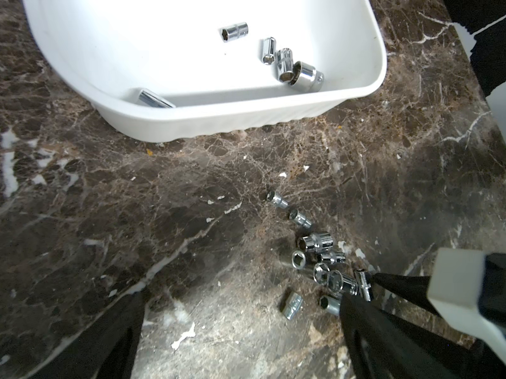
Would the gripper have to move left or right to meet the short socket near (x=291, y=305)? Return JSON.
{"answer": "right"}
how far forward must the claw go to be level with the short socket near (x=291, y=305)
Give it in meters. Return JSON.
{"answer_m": 0.048}
